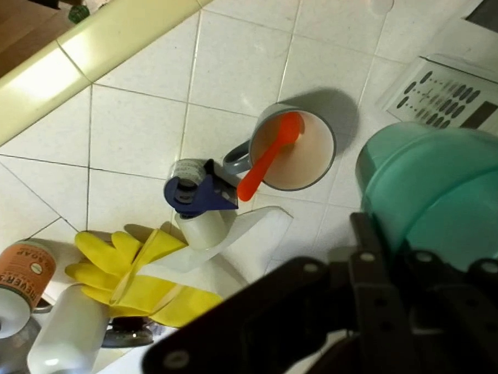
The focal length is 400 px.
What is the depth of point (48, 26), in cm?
120.0
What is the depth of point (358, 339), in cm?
8.6
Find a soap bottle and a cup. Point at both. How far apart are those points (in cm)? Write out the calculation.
Soap bottle: at (66, 347), depth ≈ 48.6 cm
Cup: at (300, 166), depth ≈ 48.8 cm
Gap across the image ≈ 35.7 cm
Depth gap = 48.8 - 48.6 = 0.2 cm
Straight-line distance = √(gap across the image² + depth gap²) = √(35.7² + 0.2²) = 35.7 cm
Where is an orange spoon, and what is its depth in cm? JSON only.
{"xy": [287, 136], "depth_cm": 49.6}
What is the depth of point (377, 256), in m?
0.130
